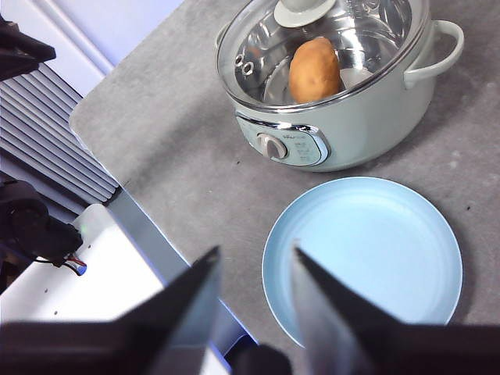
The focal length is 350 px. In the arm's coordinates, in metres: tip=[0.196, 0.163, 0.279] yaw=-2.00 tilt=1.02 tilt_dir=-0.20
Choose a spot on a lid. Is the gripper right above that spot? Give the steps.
Lid: pixel (300, 14)
Where the gripper would land: (347, 365)
Offset right in the picture ≈ 0.015 m (measured parallel to the ground, though from here the point appears left of the landing spot)
Offset up in the picture ≈ 0.310 m
Picture right, in the arm's axes = (cos(yaw), sin(yaw)) = (cos(-2.00), sin(-2.00)) = (-0.416, -0.909)
Picture up, in the arm's axes = (-sin(yaw), cos(yaw)) = (0.909, -0.416)
Move = offset right × picture right + offset up × picture up = 0.015 × (-0.416, -0.909) + 0.310 × (0.909, -0.416) = (0.276, -0.143) m
New position = tip + move = (0.196, 0.163) + (0.276, -0.143) = (0.472, 0.020) m
Length of the move = √(0.276² + (-0.143)²) = 0.311 m
Lined up (within 0.02 m)? 0.311 ≥ 0.02, so no
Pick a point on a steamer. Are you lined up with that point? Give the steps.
Steamer: pixel (344, 116)
Where the gripper would land: (347, 365)
Offset right in the picture ≈ 0.040 m
Offset up in the picture ≈ 0.205 m
Picture right, in the arm's axes = (cos(yaw), sin(yaw)) = (cos(-2.00), sin(-2.00)) = (-0.416, -0.909)
Picture up, in the arm's axes = (-sin(yaw), cos(yaw)) = (0.909, -0.416)
Move = offset right × picture right + offset up × picture up = 0.040 × (-0.416, -0.909) + 0.205 × (0.909, -0.416) = (0.170, -0.122) m
New position = tip + move = (0.196, 0.163) + (0.170, -0.122) = (0.366, 0.041) m
Length of the move = √(0.170² + (-0.122)²) = 0.209 m
Lined up (within 0.02 m)? 0.209 ≥ 0.02, so no
